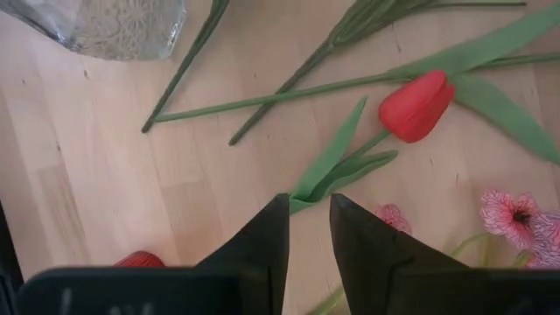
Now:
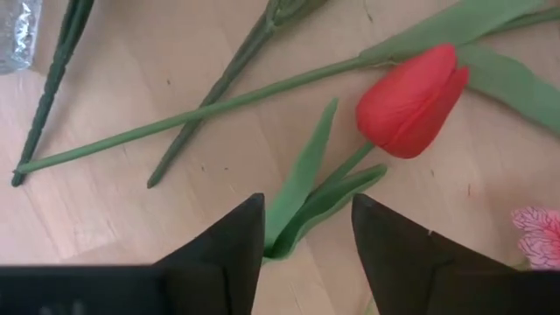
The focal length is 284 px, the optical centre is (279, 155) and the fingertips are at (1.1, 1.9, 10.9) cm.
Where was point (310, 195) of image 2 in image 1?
[336, 166]
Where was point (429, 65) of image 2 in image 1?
[426, 82]
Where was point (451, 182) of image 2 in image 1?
[445, 170]
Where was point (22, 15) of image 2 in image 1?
[176, 23]
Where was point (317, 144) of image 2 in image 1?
[347, 129]
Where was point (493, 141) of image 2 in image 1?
[479, 144]
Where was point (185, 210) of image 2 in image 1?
[250, 164]
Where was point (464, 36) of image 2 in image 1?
[459, 67]
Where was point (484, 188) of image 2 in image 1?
[468, 177]
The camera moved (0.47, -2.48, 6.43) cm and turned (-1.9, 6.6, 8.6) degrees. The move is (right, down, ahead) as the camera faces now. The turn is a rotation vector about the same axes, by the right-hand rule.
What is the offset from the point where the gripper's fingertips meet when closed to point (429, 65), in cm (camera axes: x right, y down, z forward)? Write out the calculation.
Same point in image 1: (426, 82)
Lens distortion: small
Without the rotation = (426, 82) rotated by (1.9, -6.6, -8.6) degrees = (376, 58)
Shift in x = 376 - 429 = -53 px
Pixels from centre = 376 - 279 = 97 px
Depth = (focal length * move right - pixels from centre * move ahead) / shift = (284 * 0.47 - 97 * 6.43) / (-53) = (133.48 - 623.71) / (-53) = -490.23 / (-53) = 9.2 cm
Right of the camera = (x - centre x) * depth / focal length = (429 - 279) * 9.2 / 284 = 4.9 cm
Down from the camera = (y - centre y) * depth / focal length = (65 - 155) * 9.2 / 284 = -2.9 cm
From the fingertips = (right, down, depth) - fingertips = (4.9, -2.9, 9.2) - (1.1, 1.9, 10.9) = (3.8, -4.8, -1.7) cm
Between the fingers? no
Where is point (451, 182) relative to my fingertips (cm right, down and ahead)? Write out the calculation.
Same point in image 1: (445, 170)
Lens distortion: small
Without the rotation = (445, 170) rotated by (1.9, -6.6, -8.6) degrees = (403, 139)
Shift in x = 403 - 451 = -48 px
Pixels from centre = 403 - 279 = 124 px
Depth = (focal length * move right - pixels from centre * move ahead) / shift = (284 * 0.47 - 124 * 6.43) / (-48) = (133.48 - 797.32) / (-48) = -663.84 / (-48) = 13.8 cm
Right of the camera = (x - centre x) * depth / focal length = (451 - 279) * 13.8 / 284 = 8.4 cm
Down from the camera = (y - centre y) * depth / focal length = (182 - 155) * 13.8 / 284 = 1.3 cm
From the fingertips = (right, down, depth) - fingertips = (8.4, 1.3, 13.8) - (1.1, 1.9, 10.9) = (7.3, -0.6, 2.9) cm
Between the fingers? no
